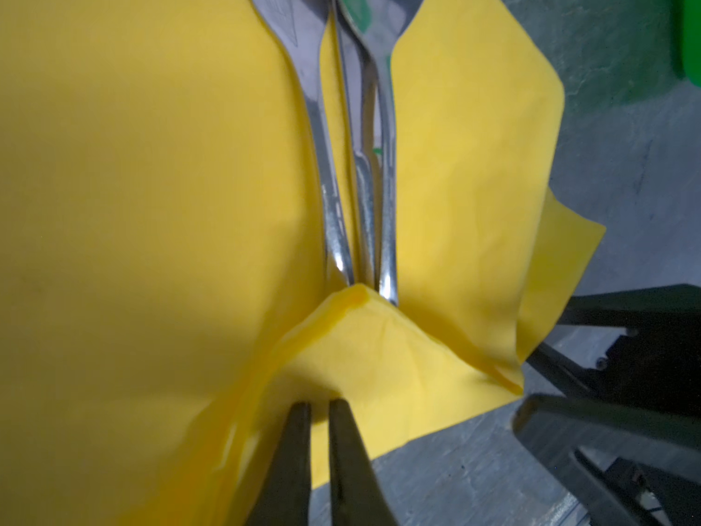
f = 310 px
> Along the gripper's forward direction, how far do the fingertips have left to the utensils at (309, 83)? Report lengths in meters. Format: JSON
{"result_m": 0.026}
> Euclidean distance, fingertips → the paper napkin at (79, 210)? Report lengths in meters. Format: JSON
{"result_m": 0.080}
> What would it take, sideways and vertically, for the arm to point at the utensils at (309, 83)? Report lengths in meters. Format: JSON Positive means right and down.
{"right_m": 0.000, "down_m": -0.086}
